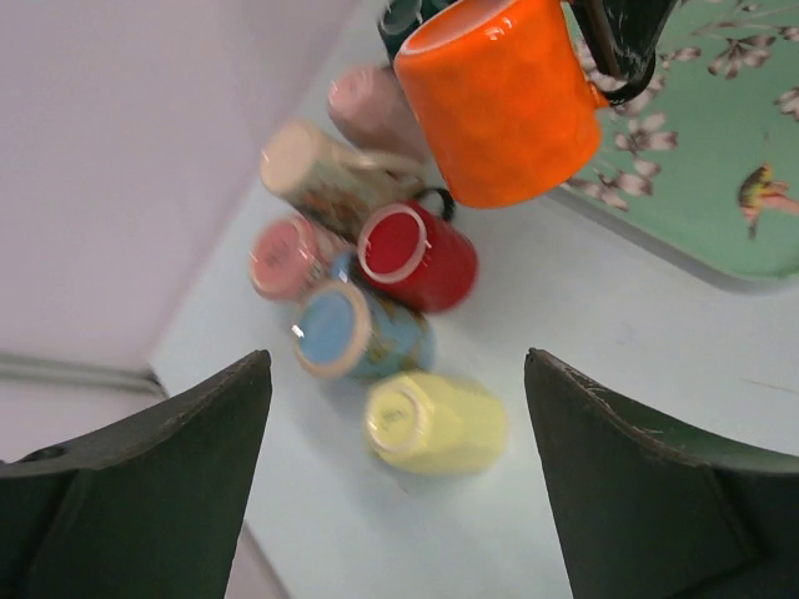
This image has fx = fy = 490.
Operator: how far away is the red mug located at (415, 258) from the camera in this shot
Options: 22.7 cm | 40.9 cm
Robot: 40.9 cm
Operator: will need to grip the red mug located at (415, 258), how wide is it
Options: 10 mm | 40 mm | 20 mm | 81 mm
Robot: 81 mm
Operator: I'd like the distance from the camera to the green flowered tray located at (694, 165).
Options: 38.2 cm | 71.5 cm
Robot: 38.2 cm
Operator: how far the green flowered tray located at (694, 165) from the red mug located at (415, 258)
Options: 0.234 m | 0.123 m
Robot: 0.234 m
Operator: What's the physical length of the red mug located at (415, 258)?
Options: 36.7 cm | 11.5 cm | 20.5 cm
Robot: 11.5 cm
